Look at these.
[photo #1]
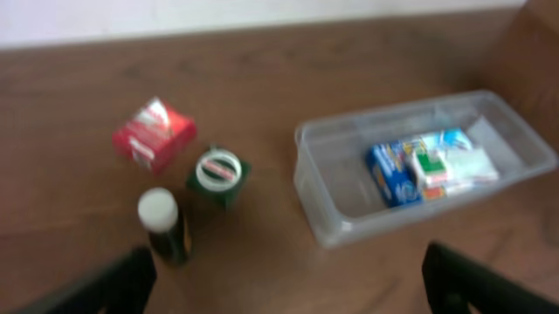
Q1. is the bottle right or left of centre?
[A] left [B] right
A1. [A] left

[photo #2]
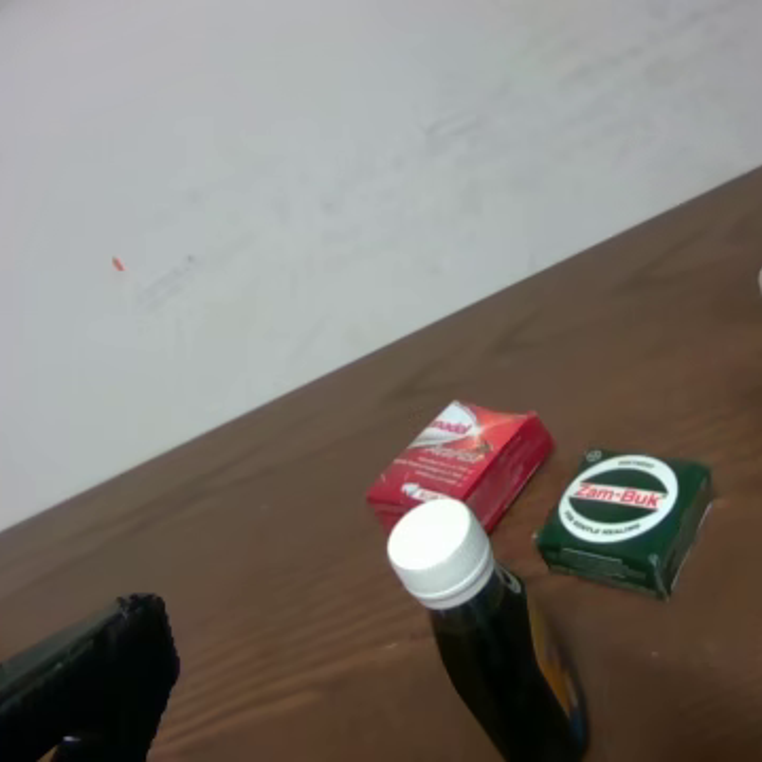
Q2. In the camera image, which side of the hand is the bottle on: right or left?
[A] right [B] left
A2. [A] right

